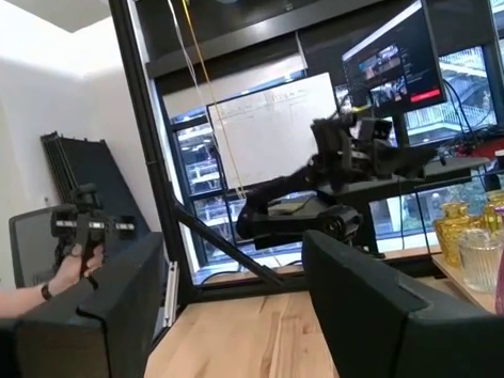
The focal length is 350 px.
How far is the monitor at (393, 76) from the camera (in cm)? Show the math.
True size ≈ 30.8 cm
Edge pixels: (381, 27), (402, 113)
Size in the image = √((402 − 381)² + (113 − 27)²) = 89 px
Depth = focal length × true size / size in the image = 350 × 30.8 / 89 = 121.1 cm
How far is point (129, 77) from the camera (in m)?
0.835
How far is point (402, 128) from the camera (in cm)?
138.2
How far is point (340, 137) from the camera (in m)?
0.666
